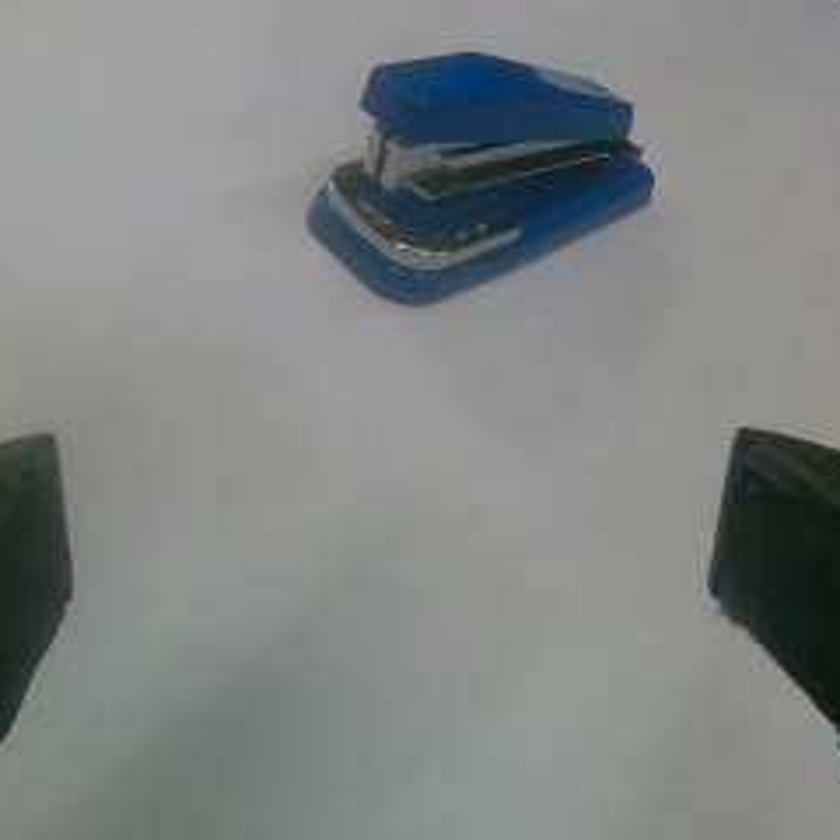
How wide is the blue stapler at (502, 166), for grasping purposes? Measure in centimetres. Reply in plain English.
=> For the blue stapler at (502, 166), the width is 7.1 centimetres.
